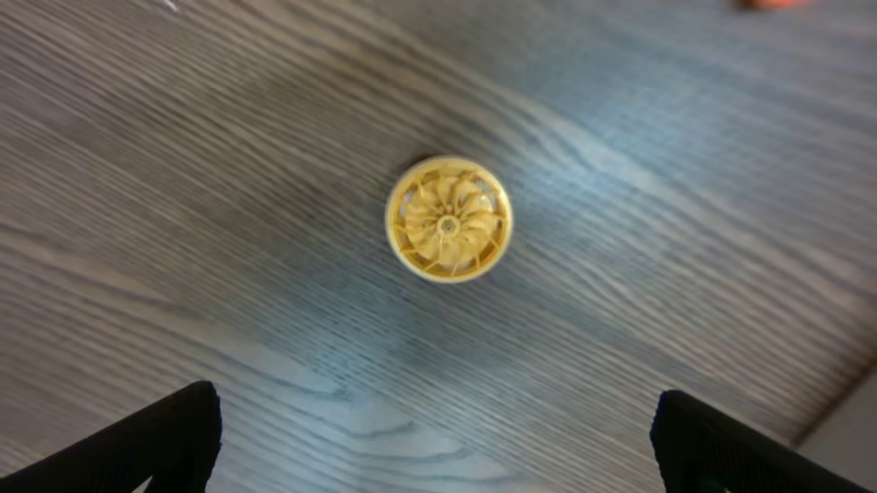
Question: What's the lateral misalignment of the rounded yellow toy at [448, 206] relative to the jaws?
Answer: 0.004 m to the right

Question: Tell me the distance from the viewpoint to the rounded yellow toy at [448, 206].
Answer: 0.177 m

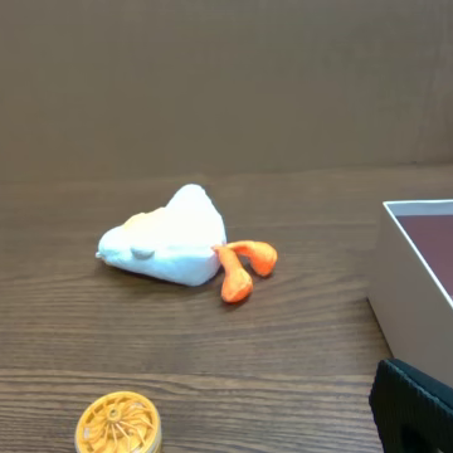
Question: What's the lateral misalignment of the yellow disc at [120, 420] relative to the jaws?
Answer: 0.034 m to the left

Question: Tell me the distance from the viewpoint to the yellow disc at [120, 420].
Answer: 0.246 m

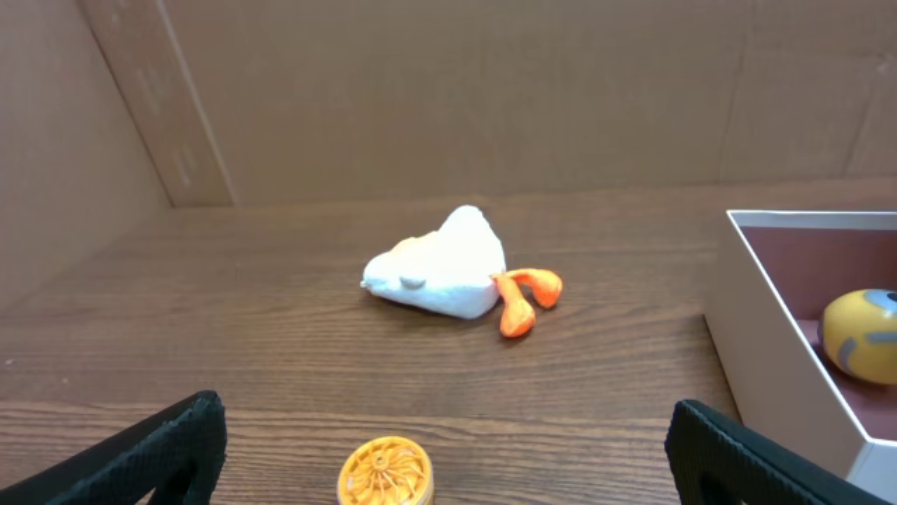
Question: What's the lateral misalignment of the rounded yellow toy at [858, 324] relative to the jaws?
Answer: 0.247 m to the right

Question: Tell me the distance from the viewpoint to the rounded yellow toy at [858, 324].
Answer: 0.272 m

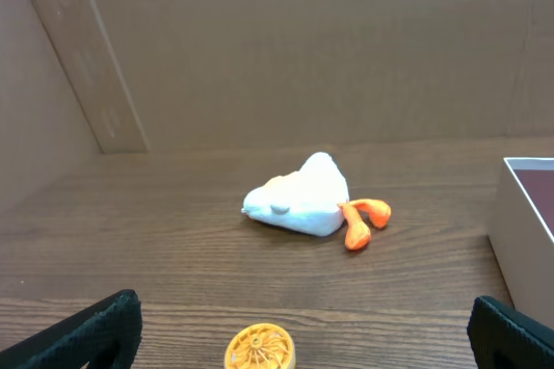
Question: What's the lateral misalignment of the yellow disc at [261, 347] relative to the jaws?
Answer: 0.034 m to the left

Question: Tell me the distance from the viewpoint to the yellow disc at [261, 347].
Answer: 0.246 m

